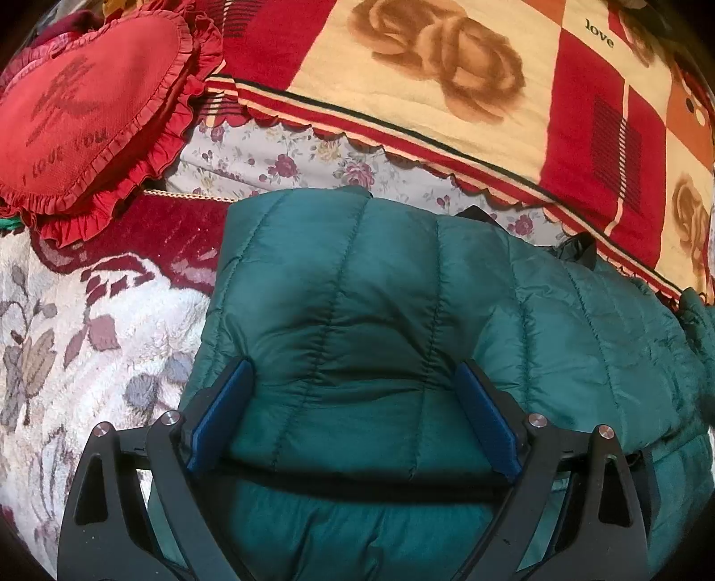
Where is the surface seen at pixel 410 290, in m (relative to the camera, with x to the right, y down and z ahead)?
(0.025, -0.001, 0.120)

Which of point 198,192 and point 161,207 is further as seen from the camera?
point 198,192

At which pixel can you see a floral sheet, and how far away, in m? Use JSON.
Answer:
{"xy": [291, 157], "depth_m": 0.247}

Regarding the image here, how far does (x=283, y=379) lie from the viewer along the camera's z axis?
10.2 centimetres

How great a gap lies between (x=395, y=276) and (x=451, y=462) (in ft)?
0.267

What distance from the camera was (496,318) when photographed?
0.120 meters

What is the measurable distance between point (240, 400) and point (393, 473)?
6.1 centimetres

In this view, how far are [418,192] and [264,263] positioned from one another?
7.26 inches

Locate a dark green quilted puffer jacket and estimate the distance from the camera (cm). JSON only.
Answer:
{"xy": [401, 291], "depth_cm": 12.0}

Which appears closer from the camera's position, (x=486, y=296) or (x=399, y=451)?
(x=399, y=451)

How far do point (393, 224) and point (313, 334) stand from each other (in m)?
0.075

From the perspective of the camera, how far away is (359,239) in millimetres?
135

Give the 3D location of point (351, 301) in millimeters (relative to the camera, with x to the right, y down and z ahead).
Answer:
(-1, 3, 116)

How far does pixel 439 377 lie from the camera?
10.8cm

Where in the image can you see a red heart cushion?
(90, 116)

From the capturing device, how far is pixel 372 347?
108 mm

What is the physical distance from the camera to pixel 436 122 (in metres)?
0.220

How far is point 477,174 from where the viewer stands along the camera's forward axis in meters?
0.230

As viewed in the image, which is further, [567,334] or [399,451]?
[567,334]

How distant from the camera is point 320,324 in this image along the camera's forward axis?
4.36 inches
